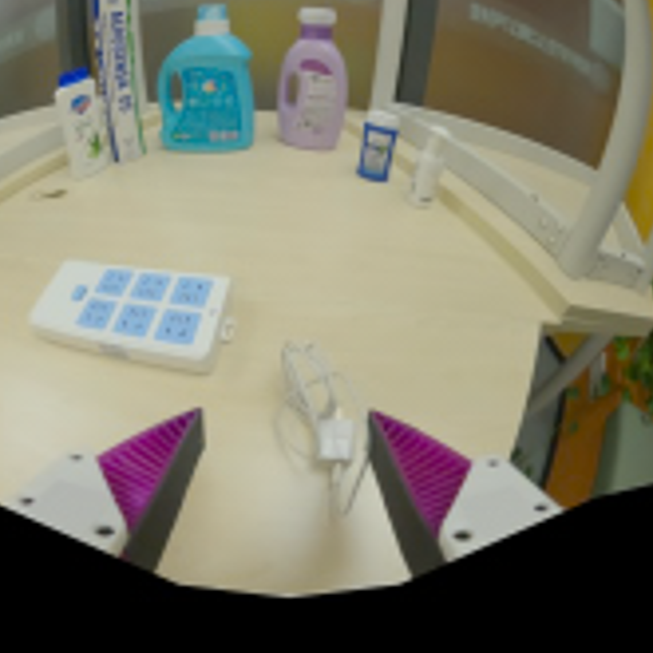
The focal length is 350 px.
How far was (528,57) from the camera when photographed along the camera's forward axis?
602 mm

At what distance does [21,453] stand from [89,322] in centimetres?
14.5

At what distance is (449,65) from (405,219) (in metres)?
0.609

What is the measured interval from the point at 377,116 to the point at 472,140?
382mm

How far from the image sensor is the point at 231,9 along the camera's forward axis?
56.5cm

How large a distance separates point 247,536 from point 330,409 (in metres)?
0.114

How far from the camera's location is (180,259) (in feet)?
1.192

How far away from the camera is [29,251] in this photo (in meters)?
0.336

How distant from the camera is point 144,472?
0.100 meters

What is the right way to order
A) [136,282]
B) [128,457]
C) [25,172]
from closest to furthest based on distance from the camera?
[128,457], [136,282], [25,172]

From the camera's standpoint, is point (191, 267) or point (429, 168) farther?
point (429, 168)

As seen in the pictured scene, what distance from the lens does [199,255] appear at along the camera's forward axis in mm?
370

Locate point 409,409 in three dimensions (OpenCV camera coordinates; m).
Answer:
(0.072, 0.072, 0.287)

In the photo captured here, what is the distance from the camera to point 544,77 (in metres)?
0.638

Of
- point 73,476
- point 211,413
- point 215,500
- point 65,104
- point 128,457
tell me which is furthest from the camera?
point 65,104

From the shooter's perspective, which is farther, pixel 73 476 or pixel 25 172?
pixel 25 172

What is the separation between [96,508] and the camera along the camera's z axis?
67mm

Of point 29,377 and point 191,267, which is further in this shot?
point 191,267

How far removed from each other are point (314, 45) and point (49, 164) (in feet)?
1.845

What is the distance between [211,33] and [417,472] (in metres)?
0.616

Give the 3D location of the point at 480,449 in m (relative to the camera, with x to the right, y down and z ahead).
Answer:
(0.136, 0.110, 0.268)

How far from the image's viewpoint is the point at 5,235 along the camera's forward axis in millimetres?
347

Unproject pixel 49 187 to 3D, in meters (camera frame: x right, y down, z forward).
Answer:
(-0.501, -0.238, 0.439)
